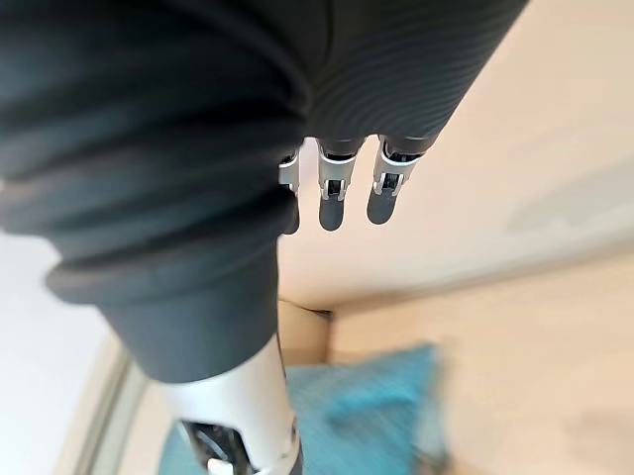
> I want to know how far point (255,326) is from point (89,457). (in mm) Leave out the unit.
713
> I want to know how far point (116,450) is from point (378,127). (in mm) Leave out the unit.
707
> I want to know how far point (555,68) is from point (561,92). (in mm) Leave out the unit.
13
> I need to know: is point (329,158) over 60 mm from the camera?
yep
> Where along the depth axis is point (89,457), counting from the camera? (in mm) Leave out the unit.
550
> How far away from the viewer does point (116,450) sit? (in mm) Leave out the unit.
541
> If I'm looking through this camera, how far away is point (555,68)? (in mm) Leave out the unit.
156
